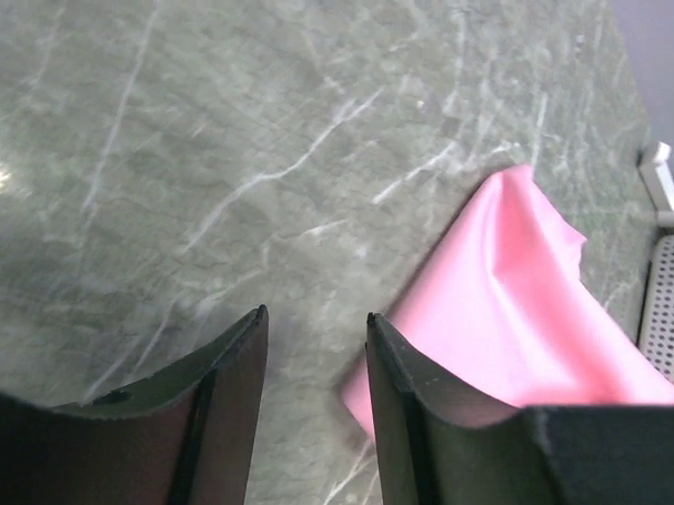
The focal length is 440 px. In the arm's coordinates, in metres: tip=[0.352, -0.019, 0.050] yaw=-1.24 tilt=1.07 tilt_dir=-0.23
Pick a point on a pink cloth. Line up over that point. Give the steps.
Pink cloth: at (499, 310)
Spot straight below the gripper: (254, 309)
Gap right in the picture ~ 0.178 m
Gap up in the picture ~ -0.014 m
Picture right, in the arm's axes = (cos(yaw), sin(yaw)) = (cos(-1.24), sin(-1.24)) = (0.325, -0.946)
Picture up, in the arm's axes = (-sin(yaw), cos(yaw)) = (0.946, 0.325)
Move = gap right * picture right + gap up * picture up = 0.178 * (0.325, -0.946) + (-0.014) * (0.946, 0.325) = (0.045, -0.173) m
Goal = tip + move = (0.352, -0.019) + (0.045, -0.173) = (0.397, -0.192) m
Length of the move = sqrt(0.045**2 + (-0.173)**2) = 0.179 m
Lined up to begin with (within 0.02 m)? 0.179 >= 0.02, so no
